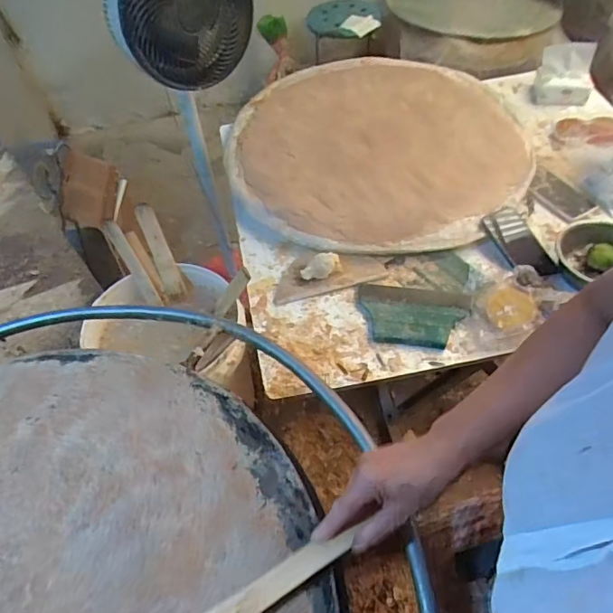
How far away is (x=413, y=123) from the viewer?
117.1 cm

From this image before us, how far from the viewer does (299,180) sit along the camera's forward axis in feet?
3.503

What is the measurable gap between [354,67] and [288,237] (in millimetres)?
581

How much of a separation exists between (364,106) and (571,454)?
1.046 m

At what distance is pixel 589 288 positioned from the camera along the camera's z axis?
444 mm

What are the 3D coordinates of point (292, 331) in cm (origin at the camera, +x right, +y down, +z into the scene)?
(-2.5, 4.4, 89.6)

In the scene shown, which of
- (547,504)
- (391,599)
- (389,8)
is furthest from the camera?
(389,8)

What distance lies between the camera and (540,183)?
3.495 ft

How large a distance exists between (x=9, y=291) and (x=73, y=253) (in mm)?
143

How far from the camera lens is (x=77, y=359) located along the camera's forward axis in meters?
0.652

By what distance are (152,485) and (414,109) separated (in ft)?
3.397

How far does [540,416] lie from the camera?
348 mm

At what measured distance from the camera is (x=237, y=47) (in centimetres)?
108.9

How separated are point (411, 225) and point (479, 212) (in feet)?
0.455

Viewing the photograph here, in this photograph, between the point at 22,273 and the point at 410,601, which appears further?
the point at 410,601

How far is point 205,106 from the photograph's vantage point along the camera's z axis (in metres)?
2.391

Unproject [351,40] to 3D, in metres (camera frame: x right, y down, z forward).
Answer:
(0.180, -1.074, 2.039)

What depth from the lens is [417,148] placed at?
111.6 centimetres

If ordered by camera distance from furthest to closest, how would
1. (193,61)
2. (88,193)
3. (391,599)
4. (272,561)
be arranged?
(88,193), (391,599), (193,61), (272,561)

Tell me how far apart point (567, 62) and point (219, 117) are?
5.614 ft

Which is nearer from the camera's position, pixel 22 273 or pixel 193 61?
pixel 22 273

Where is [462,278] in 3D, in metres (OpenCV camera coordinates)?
(0.290, -0.053, 0.939)

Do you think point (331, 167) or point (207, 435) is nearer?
point (207, 435)
